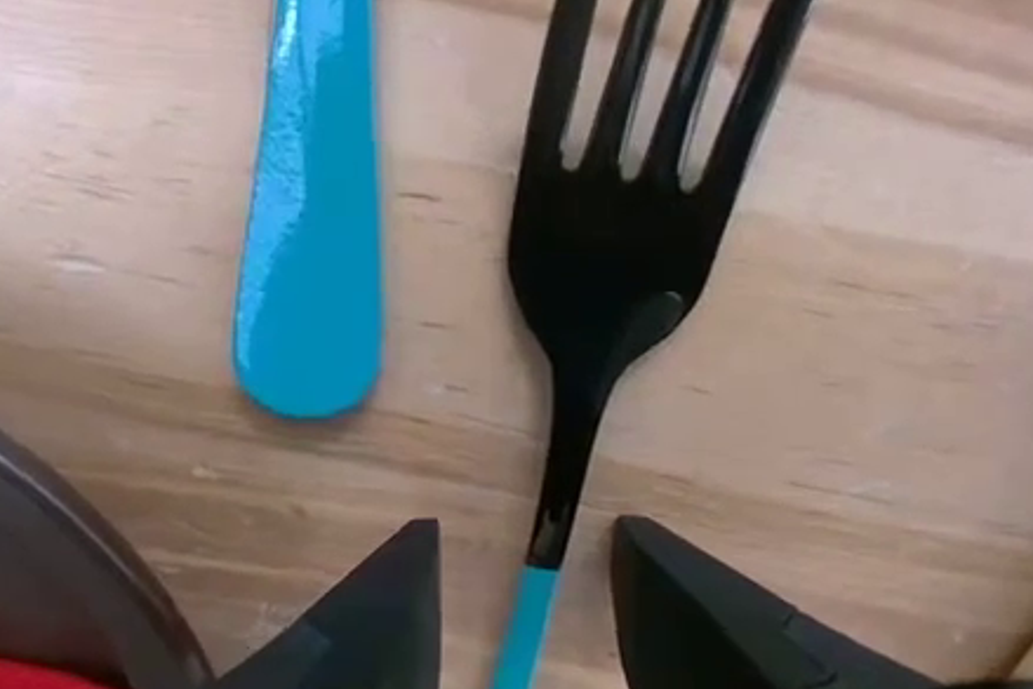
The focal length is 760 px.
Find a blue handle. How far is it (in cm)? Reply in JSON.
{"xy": [309, 269], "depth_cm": 9.6}
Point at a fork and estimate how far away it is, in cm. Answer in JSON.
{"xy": [617, 233], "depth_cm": 9.2}
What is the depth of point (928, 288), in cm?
9.2
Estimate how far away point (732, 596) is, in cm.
7.7
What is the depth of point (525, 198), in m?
0.092
